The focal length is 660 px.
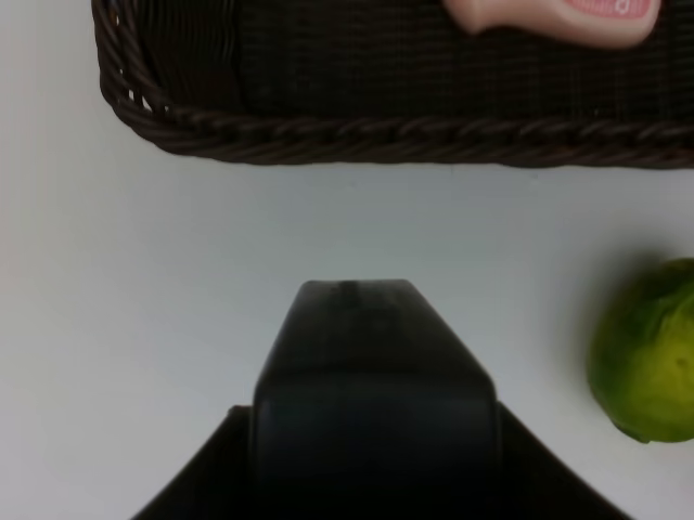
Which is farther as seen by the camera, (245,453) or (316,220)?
(316,220)

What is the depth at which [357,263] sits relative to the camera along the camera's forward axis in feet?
0.970

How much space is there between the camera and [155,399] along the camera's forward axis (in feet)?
0.969

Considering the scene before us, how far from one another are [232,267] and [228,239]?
1.2cm

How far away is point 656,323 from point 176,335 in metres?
0.198

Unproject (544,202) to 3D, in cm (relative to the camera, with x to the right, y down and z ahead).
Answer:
(8.6, -2.8, 29.6)

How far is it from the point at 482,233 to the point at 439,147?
0.078 meters

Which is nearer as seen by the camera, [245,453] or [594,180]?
[245,453]

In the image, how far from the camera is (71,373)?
29.4 cm

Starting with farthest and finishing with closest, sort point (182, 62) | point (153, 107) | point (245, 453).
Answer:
point (182, 62) > point (153, 107) > point (245, 453)

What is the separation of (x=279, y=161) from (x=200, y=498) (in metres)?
0.153

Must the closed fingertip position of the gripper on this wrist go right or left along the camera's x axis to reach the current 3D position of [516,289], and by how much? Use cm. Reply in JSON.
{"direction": "right", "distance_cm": 7.0}

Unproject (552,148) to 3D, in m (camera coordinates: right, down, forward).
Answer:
(0.069, -0.040, 0.228)

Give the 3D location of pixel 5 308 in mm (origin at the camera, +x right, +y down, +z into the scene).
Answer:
(-153, 20, 293)

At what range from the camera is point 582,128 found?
0.226 metres

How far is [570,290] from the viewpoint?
0.298 metres

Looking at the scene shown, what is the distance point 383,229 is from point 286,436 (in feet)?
0.696

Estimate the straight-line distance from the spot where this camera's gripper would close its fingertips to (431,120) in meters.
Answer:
0.132

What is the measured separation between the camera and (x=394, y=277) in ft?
0.972

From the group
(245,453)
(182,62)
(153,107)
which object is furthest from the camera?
(182,62)

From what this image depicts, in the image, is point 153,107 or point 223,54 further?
point 223,54

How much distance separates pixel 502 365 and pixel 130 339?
0.167 metres

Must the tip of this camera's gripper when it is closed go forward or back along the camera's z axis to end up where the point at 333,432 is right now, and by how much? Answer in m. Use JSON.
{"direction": "back", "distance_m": 0.036}

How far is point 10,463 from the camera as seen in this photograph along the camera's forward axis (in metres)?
0.294

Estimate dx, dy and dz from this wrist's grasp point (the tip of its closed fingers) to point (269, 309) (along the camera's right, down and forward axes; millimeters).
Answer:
(-41, -10, 172)

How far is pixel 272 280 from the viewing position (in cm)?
29.5

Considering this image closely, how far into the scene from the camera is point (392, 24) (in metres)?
0.295
